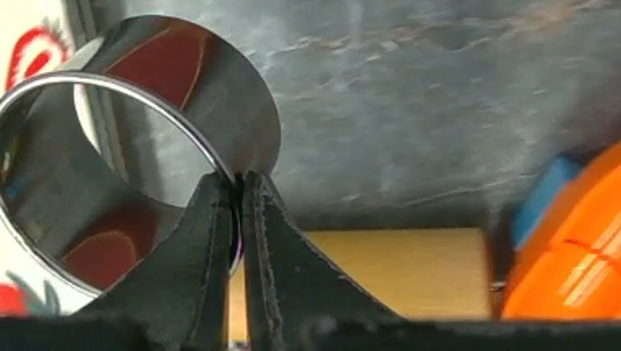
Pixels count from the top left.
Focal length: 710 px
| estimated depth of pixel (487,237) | 0.250 m |
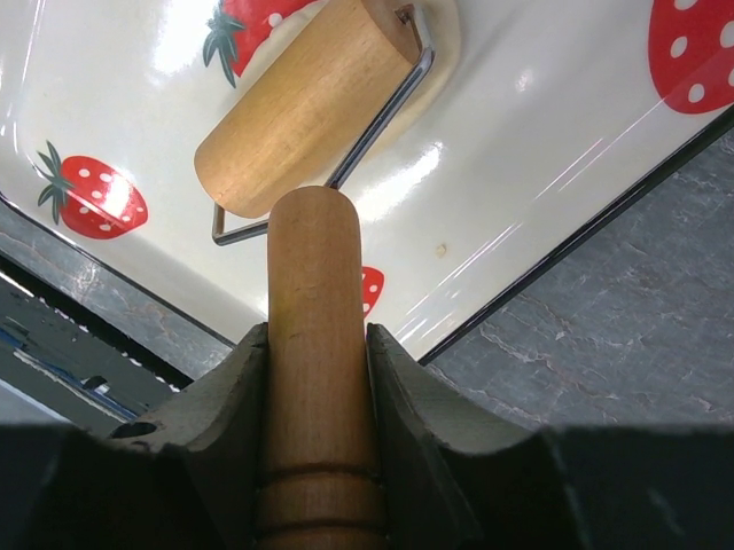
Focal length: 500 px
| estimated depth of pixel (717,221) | 0.218 m |
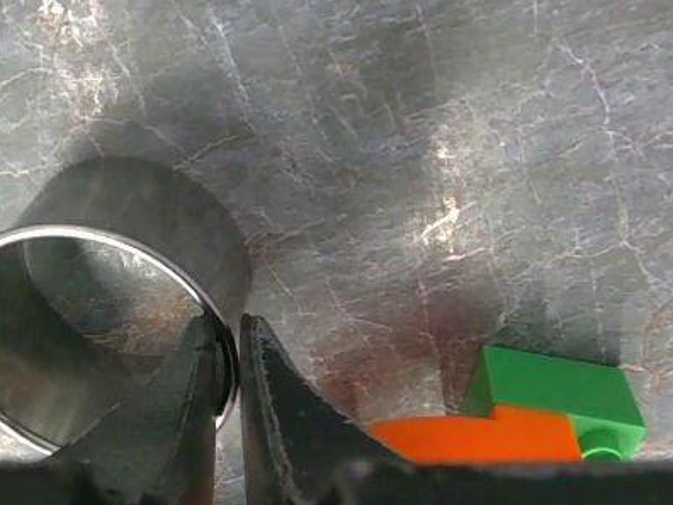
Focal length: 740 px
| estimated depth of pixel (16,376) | 0.154 m |
